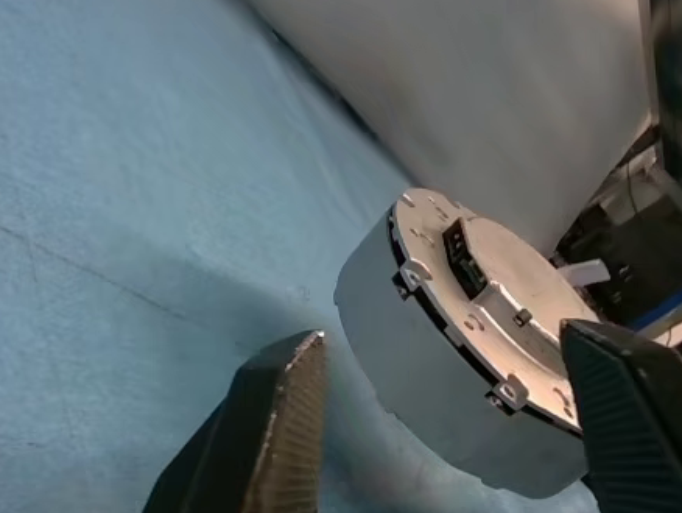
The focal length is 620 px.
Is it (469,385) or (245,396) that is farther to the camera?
(469,385)

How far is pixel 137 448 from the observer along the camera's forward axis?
140 millimetres

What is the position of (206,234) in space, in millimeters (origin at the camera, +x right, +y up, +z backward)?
(-50, 8, -233)

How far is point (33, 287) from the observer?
142 millimetres

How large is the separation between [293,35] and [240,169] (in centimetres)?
34.4

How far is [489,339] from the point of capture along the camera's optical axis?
0.16m

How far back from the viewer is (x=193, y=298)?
7.74 inches

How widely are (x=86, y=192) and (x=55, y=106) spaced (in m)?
0.04

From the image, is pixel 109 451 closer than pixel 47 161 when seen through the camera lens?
Yes

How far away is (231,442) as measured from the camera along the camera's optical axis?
74mm

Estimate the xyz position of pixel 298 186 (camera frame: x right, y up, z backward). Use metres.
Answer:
(-0.025, 0.041, -0.369)

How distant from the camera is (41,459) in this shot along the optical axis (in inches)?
4.65

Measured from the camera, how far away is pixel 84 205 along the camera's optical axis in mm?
177

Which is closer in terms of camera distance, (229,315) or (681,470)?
(681,470)

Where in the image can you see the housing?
(424, 368)

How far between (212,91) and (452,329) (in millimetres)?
239

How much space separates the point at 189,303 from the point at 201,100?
0.16m

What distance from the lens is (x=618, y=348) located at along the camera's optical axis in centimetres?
8.4
